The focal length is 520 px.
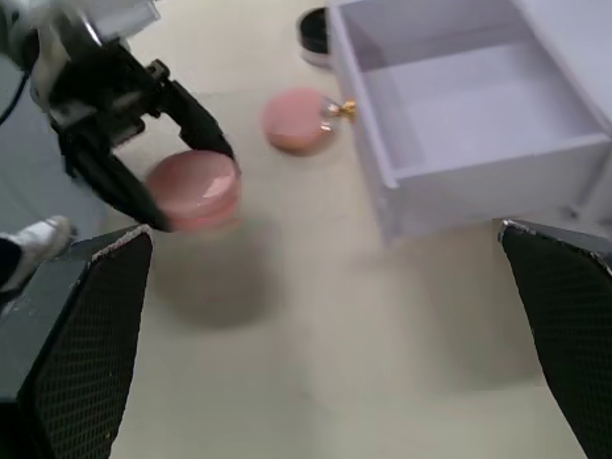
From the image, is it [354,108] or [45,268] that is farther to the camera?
[354,108]

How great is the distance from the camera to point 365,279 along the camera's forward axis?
0.324m

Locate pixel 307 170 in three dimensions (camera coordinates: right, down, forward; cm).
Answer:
(0.1, -4.3, 37.5)

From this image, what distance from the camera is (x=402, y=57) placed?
1.054 ft

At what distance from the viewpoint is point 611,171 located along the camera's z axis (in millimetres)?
228

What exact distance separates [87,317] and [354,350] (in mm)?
243

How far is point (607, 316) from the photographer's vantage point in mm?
74

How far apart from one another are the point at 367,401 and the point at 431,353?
4.5 cm

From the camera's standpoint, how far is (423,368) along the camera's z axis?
0.955ft

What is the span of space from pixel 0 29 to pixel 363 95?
228 millimetres

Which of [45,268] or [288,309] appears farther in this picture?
[288,309]

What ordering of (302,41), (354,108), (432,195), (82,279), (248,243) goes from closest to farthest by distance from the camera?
(82,279) → (432,195) → (354,108) → (248,243) → (302,41)

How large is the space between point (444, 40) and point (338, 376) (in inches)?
8.47

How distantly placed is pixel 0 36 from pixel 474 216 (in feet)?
0.980

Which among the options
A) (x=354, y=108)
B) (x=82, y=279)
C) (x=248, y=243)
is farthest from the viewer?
(x=248, y=243)

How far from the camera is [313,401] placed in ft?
0.940

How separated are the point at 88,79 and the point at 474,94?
0.722 feet

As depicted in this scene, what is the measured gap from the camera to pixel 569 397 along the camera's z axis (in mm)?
86

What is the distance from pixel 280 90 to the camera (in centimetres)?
42.4

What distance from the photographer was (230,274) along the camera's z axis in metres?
0.334

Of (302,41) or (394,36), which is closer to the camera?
(394,36)

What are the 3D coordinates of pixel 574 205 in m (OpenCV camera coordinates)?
(0.132, -0.012, 0.259)

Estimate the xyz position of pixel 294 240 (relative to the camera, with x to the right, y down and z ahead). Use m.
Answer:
(-0.008, 0.006, 0.344)
